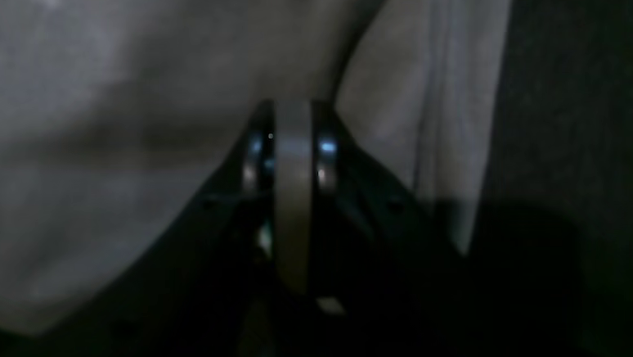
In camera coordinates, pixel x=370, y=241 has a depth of 0.07 meters.
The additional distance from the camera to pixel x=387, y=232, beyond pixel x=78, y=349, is 0.02 meters.
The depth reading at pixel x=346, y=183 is 0.09 meters.
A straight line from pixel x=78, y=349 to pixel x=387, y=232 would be 0.05 meters long.
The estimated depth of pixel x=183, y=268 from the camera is 0.07 meters.
